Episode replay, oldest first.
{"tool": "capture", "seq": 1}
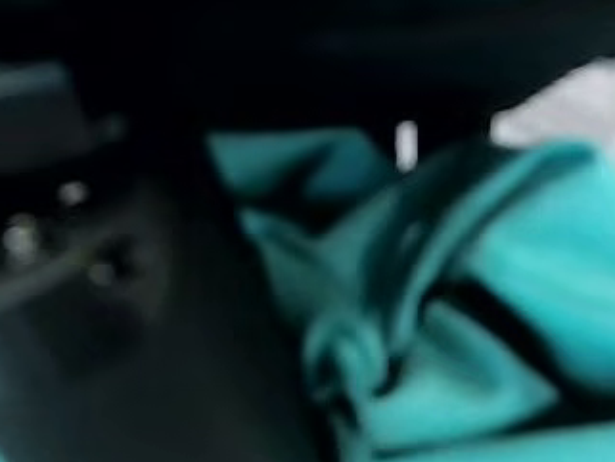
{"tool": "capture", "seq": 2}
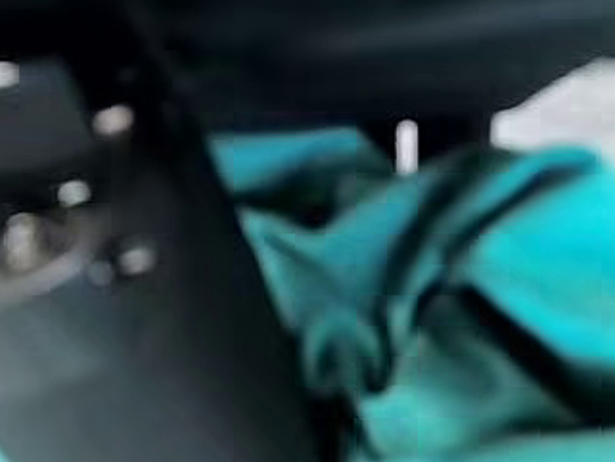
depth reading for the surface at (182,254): 5.8 cm
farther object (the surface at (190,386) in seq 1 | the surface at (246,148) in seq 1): the surface at (246,148) in seq 1
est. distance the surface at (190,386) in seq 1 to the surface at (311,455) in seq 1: 2.4 cm
